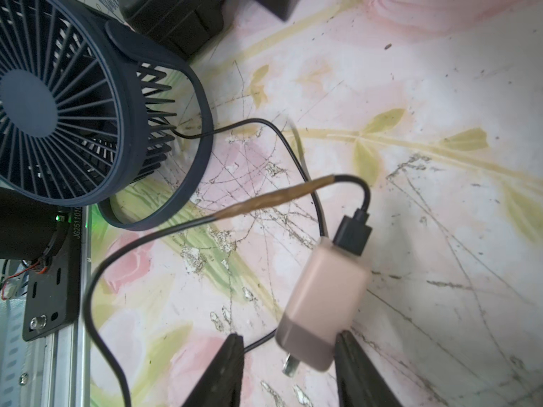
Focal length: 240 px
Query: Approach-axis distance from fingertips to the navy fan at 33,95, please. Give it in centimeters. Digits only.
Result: 10.0
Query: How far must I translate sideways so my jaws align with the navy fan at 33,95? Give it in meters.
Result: 0.160 left
